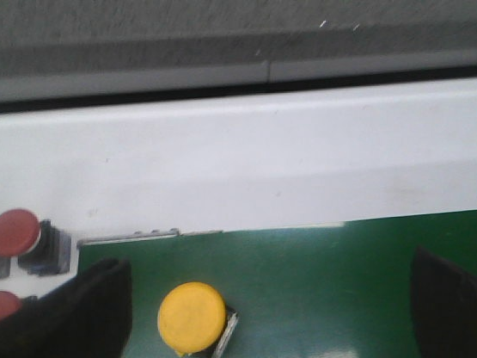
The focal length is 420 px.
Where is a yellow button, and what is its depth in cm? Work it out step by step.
Location: (192, 310)
Edge pixels: (168, 294), (215, 341)
Apparent size = √((215 − 168)² + (341 − 294)²) = 66 px
Real size ≈ 3.8 cm
Distance from the camera = focal length × real size / apparent size = 420 × 3.8 / 66 = 24.2 cm
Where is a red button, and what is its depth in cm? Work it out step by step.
Location: (16, 225)
Edge pixels: (17, 209), (17, 255)
Apparent size = 255 − 209 = 46 px
Real size ≈ 3.5 cm
Distance from the camera = focal length × real size / apparent size = 420 × 3.5 / 46 = 32.0 cm
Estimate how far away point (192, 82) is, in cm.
43.9
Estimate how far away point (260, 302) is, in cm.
31.2
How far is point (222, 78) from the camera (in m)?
0.438
